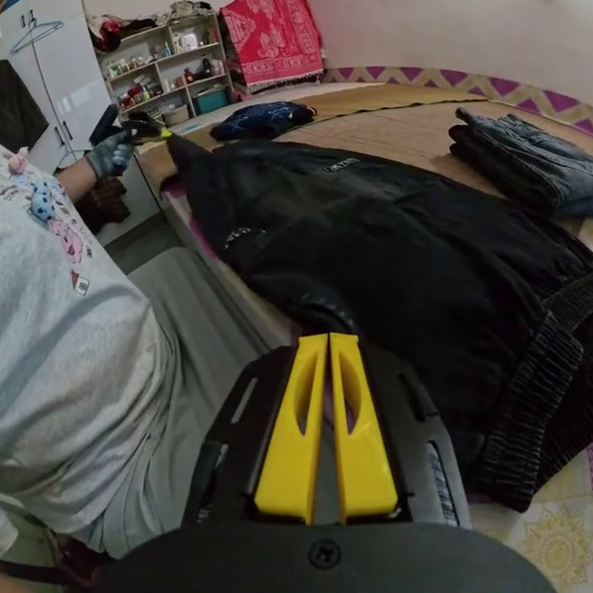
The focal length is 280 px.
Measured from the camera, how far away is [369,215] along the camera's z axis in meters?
0.385

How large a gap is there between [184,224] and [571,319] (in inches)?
26.96

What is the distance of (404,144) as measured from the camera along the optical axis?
26.20 inches

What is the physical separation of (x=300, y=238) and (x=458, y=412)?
0.945ft

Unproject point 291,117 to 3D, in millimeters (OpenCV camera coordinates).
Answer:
(-34, -651, 926)

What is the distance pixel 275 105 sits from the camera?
3.348 ft

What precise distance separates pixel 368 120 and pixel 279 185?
0.635 m

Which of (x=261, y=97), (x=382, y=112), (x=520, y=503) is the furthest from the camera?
(x=261, y=97)

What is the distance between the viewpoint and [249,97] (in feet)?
8.162

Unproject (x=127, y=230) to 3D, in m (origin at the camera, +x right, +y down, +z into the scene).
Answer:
(-1.620, -0.664, 2.444)

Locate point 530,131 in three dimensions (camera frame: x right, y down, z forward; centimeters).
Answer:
(52.1, -41.6, 45.1)

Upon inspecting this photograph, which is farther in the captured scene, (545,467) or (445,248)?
(445,248)

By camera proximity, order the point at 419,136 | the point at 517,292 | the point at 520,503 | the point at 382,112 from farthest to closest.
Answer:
the point at 382,112 > the point at 419,136 > the point at 517,292 > the point at 520,503

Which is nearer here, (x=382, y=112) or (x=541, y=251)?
(x=541, y=251)

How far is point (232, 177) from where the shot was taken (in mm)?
621

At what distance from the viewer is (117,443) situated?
298mm

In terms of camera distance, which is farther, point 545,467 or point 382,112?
point 382,112

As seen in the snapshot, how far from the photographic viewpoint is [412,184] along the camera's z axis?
0.467m

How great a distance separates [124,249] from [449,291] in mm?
2697

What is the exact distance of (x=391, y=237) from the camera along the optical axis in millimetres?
337

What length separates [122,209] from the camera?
2.295m

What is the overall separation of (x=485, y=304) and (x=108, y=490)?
50.1 centimetres

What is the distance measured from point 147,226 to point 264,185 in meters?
2.372
